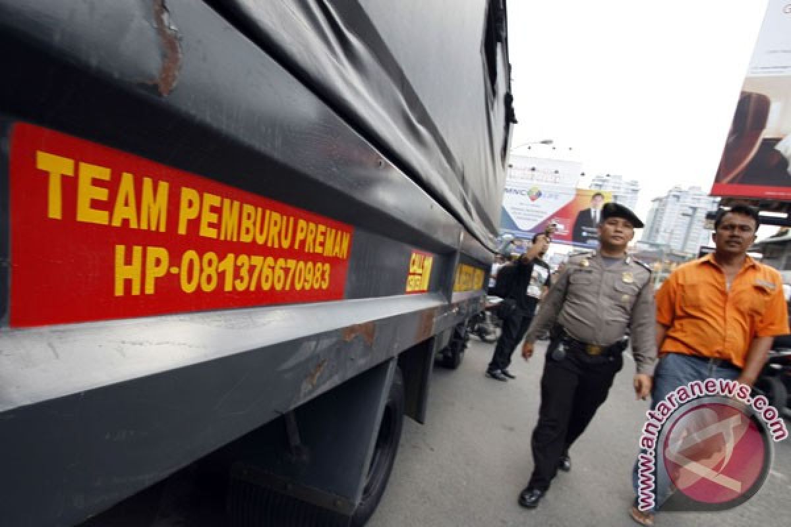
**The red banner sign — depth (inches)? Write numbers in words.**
Forty-three inches.

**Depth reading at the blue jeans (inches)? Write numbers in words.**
One hundred thirteen inches.

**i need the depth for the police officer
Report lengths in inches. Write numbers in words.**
One hundred twelve inches.

